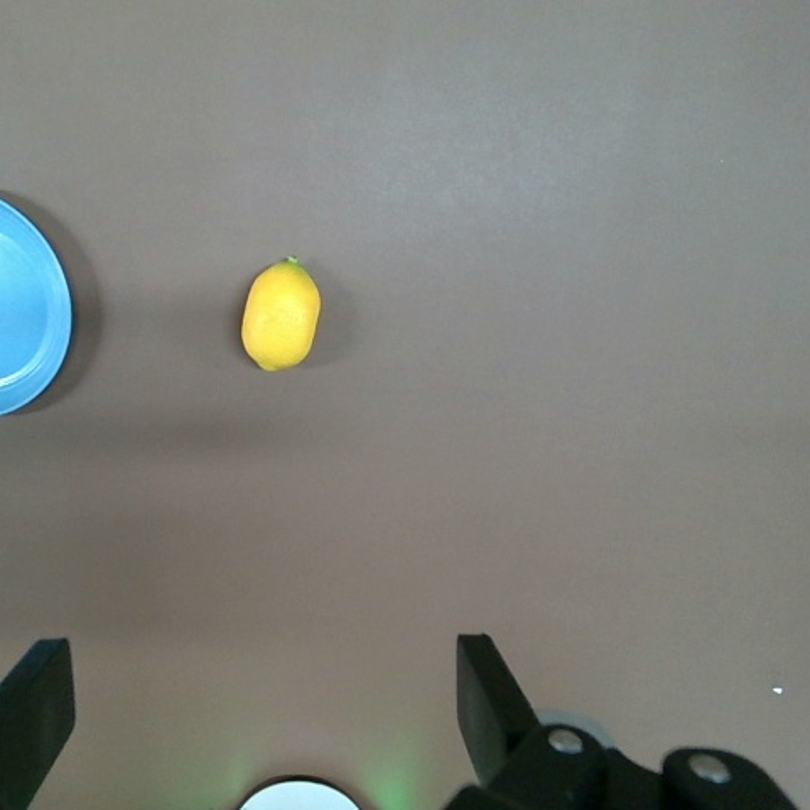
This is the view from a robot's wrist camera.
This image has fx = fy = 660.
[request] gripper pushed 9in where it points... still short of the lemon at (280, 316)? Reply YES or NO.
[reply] YES
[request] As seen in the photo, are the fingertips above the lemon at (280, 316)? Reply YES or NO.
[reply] NO
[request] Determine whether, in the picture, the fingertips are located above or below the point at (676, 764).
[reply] above
